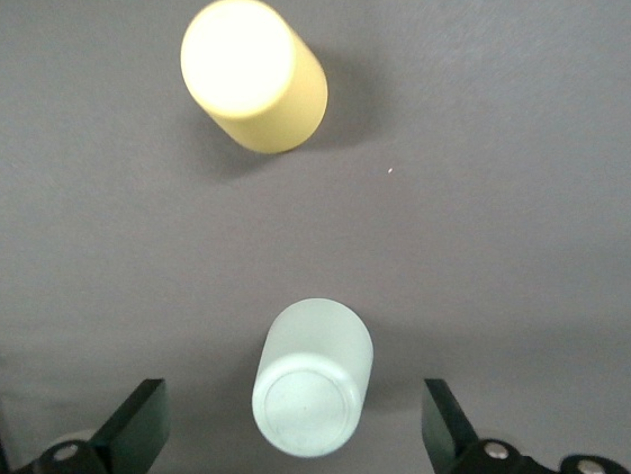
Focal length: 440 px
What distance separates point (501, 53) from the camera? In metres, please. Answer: It's about 0.277 metres away.
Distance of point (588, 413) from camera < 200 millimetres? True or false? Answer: False.
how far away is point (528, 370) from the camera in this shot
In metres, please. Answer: Its depth is about 0.296 metres.
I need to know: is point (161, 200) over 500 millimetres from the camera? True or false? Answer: False.
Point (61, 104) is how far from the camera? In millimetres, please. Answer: Estimated at 298 millimetres.
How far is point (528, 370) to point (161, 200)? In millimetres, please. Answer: About 279 millimetres apart.
